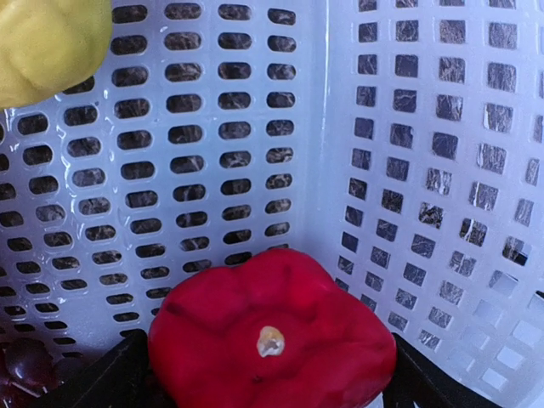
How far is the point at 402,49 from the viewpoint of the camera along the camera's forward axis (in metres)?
0.068

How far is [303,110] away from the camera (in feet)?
0.312

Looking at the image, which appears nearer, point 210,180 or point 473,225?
point 473,225

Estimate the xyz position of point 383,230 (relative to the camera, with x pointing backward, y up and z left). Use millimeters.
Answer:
(-90, -9, -39)

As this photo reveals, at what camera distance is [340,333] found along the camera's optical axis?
0.074 meters

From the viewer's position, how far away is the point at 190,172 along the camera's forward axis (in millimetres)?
90

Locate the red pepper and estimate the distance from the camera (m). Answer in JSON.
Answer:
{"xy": [272, 341], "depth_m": 0.072}

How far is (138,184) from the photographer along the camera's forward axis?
0.085 metres

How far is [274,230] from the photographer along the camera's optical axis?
0.111m

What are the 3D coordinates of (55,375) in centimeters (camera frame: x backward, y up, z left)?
(-8.4, -7.1, 8.6)

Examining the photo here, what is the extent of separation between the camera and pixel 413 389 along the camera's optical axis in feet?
0.219

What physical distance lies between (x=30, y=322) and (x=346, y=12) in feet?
0.533

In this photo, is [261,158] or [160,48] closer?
[160,48]

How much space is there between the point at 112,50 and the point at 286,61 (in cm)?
5.4

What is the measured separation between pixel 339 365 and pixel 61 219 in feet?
0.305

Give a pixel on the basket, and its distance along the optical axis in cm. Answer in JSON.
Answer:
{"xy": [213, 127], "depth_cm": 8.7}

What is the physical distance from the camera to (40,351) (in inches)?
3.19

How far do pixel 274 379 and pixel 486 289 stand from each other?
0.063 metres
